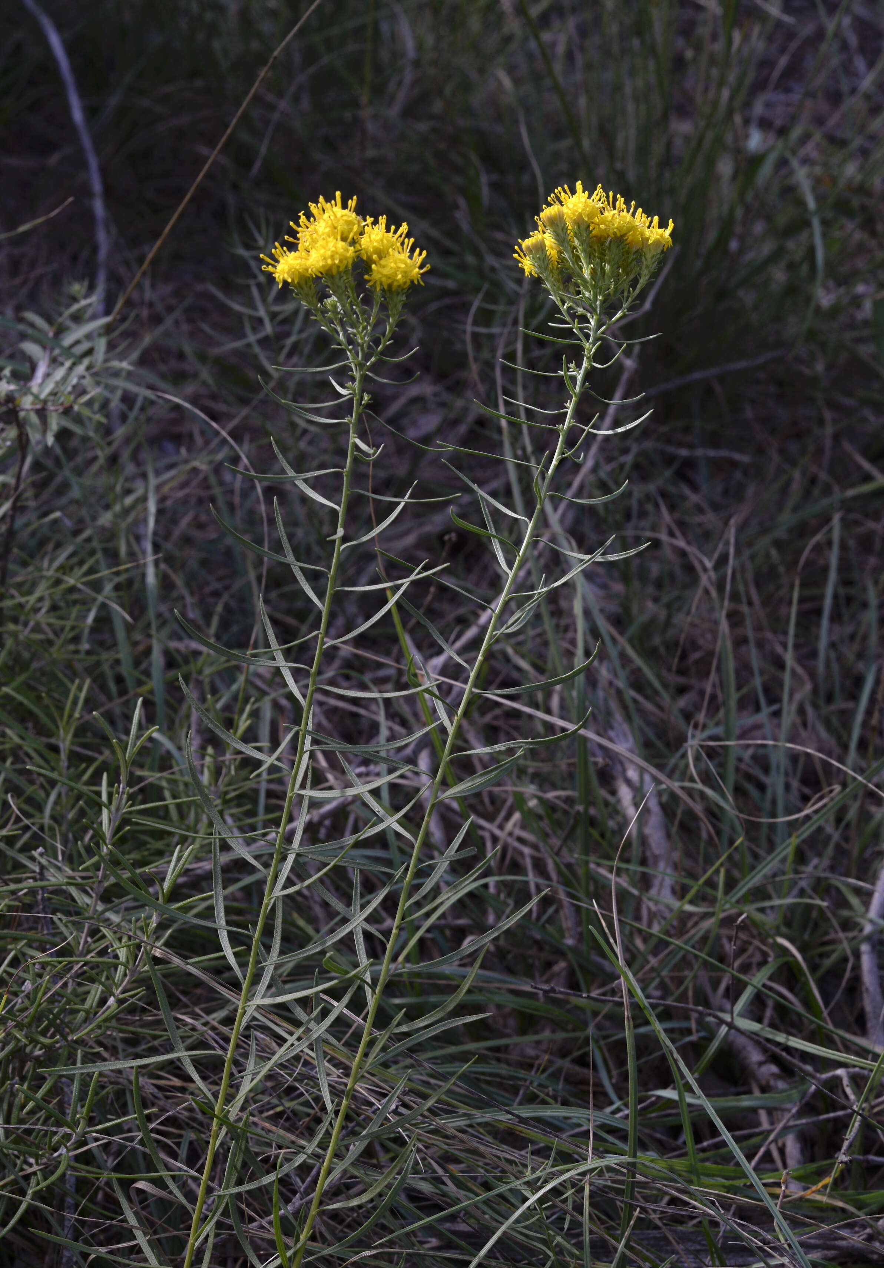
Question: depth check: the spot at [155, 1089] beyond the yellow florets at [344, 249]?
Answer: yep

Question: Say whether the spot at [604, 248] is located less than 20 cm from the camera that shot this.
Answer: nope

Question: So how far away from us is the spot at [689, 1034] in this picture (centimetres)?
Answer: The depth is 54.3 cm.

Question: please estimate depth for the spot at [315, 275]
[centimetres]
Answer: 37.6 cm.

